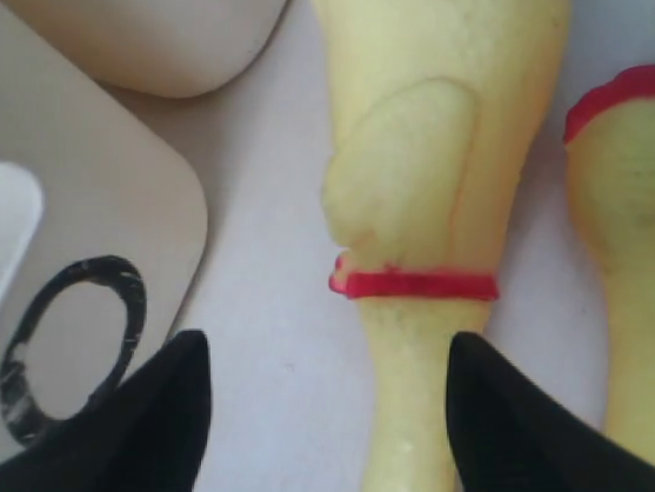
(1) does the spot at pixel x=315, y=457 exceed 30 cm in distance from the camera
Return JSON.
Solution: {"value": false}
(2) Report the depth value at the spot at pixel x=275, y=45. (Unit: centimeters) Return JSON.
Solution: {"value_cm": 27.6}
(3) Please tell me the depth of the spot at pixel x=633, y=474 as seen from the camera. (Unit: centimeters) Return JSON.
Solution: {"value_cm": 7.1}
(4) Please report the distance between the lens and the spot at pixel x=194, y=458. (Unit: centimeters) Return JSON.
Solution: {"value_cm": 11.0}
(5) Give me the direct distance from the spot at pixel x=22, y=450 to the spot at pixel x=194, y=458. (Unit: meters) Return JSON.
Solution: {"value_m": 0.103}
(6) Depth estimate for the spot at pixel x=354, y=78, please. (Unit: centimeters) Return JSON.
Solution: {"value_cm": 17.1}
